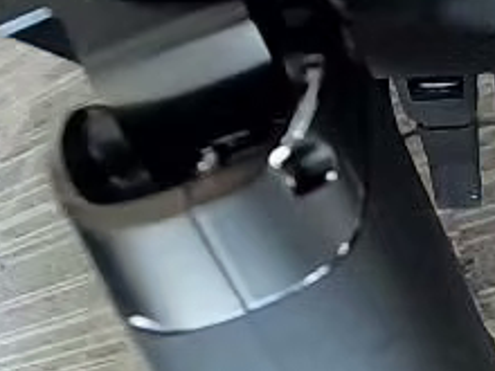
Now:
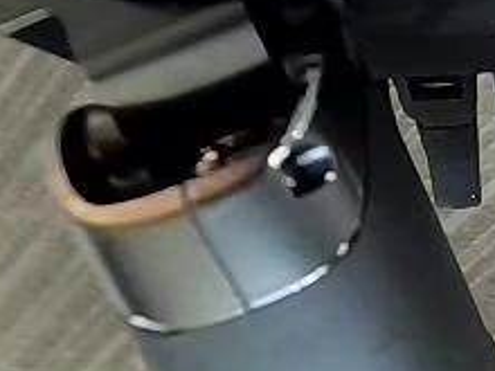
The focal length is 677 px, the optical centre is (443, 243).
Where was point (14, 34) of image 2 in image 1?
on the gripper
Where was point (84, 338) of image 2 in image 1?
hidden
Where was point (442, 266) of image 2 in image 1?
on the gripper
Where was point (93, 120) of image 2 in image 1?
on the gripper
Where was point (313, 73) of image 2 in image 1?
on the gripper
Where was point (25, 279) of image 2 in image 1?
hidden
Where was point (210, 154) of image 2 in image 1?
on the gripper
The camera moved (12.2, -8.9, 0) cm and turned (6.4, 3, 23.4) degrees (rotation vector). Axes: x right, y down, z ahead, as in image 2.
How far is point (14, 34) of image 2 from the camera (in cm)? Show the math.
Same point in image 1: it moves with the camera, so can't triangulate
Estimated depth ≈ 6.4 cm
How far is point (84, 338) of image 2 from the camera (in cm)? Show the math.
Same point in image 1: hidden, so can't triangulate
Estimated depth ≈ 84.3 cm
